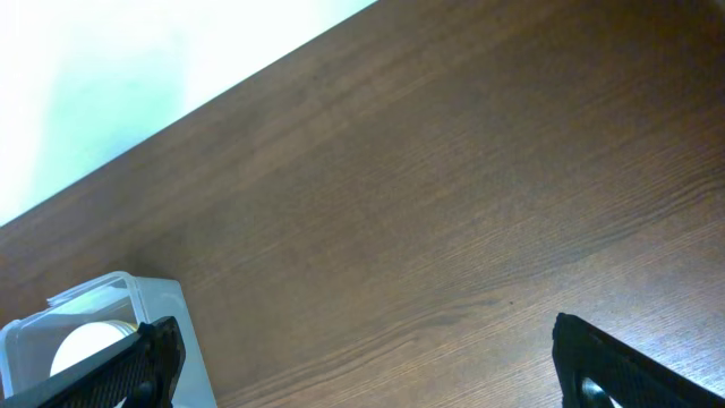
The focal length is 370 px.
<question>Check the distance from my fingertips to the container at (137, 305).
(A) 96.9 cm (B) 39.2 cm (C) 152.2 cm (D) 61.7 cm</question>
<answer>B</answer>
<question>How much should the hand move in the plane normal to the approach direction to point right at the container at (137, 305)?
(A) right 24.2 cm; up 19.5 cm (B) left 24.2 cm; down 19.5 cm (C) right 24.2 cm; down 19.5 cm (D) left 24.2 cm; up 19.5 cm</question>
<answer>B</answer>
